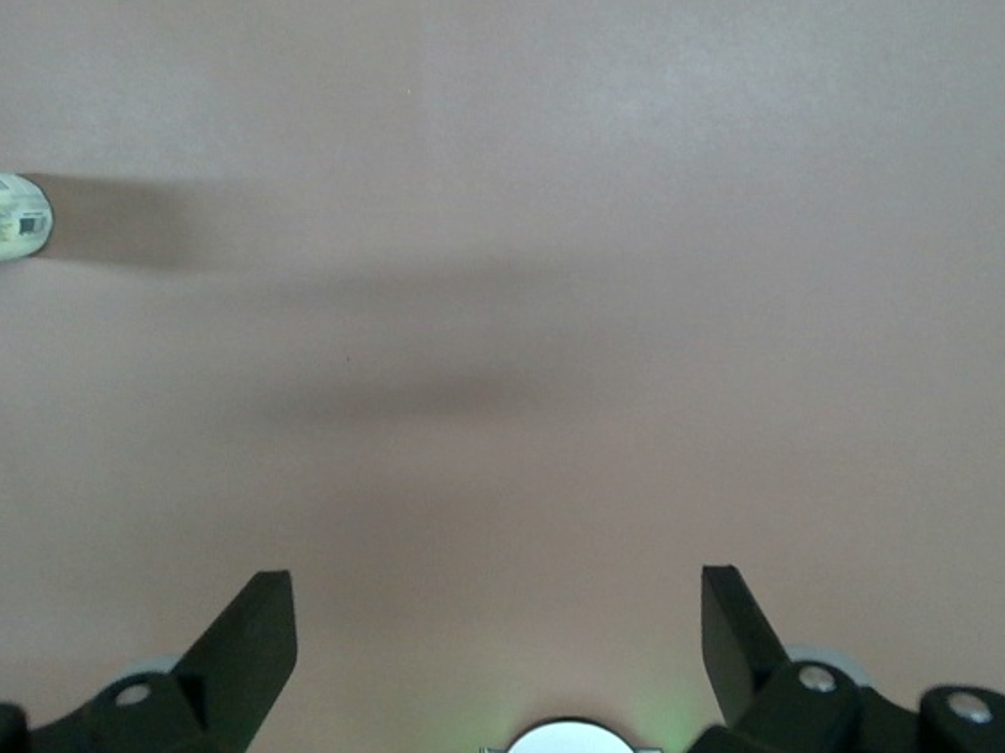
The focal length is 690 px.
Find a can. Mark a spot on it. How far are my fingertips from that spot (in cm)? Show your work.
Where the fingertips would meet: at (498, 578), depth ~ 16.4 cm
Can: at (6, 215), depth ~ 53.7 cm
Forward = object depth - fingertip depth = 53.7 - 16.4 = 37.3 cm
Right of the fingertips ~ -41.1 cm
Down from the fingertips ~ -14.7 cm
Total distance = sqrt(forward**2 + right**2 + down**2) = sqrt(37.3**2 + (-41.1)**2 + (-14.7)**2) = 57.4 cm
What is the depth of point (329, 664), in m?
0.696
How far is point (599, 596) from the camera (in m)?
0.664
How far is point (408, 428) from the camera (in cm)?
63.1
